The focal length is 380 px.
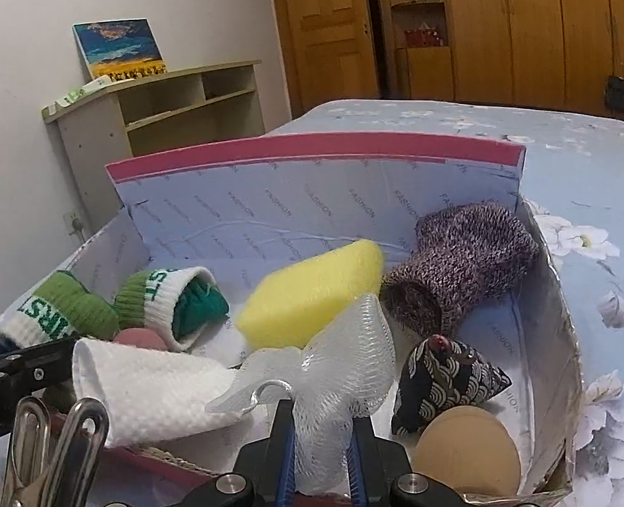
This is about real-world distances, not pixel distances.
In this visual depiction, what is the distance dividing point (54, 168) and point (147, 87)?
52.2cm

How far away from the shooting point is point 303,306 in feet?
0.561

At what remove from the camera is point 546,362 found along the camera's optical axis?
0.136 metres

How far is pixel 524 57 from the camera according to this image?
6.821ft

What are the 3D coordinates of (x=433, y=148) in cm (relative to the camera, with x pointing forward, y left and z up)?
(18.7, -6.2, 5.6)

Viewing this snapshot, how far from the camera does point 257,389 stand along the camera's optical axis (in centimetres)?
12.1

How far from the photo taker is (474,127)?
0.707m

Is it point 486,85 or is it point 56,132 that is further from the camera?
point 486,85

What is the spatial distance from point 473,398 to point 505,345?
0.175ft

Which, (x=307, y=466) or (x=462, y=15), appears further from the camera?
(x=462, y=15)

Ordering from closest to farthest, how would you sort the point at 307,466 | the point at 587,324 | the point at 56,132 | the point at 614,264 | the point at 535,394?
1. the point at 307,466
2. the point at 535,394
3. the point at 587,324
4. the point at 614,264
5. the point at 56,132

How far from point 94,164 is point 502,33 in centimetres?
252.2

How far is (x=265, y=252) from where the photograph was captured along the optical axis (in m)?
0.270

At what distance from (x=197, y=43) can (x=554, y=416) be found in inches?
98.80

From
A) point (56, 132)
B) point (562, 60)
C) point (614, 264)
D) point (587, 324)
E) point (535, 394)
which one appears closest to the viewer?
point (535, 394)

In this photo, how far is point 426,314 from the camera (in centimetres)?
16.9

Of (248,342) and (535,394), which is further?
(248,342)

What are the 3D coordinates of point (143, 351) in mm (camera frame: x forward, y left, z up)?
(143, 70, -39)

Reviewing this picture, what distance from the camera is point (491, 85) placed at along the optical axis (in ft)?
7.453

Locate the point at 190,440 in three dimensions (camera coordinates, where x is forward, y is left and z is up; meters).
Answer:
(0.158, 0.059, -0.086)

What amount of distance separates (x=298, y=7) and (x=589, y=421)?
350.9 centimetres

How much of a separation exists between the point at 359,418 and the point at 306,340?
0.243ft

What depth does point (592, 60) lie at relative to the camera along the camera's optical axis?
73.45 inches
